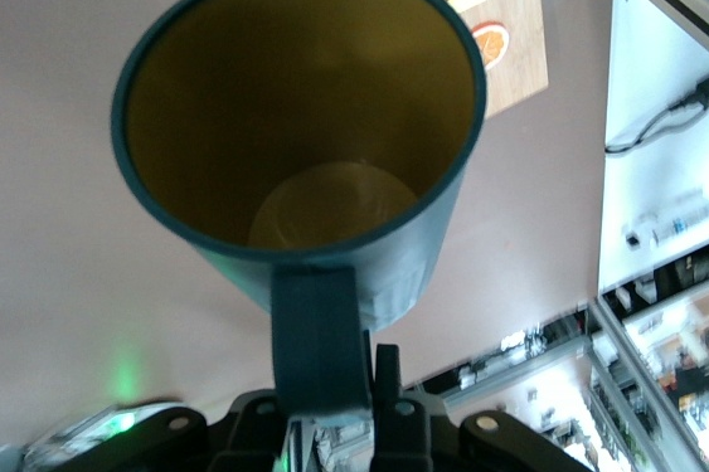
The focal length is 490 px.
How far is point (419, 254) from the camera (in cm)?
12.0
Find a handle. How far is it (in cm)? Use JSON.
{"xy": [320, 355], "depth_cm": 9.9}
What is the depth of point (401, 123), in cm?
16.7
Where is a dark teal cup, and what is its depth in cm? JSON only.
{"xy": [299, 110], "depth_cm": 17.0}
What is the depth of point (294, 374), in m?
0.099
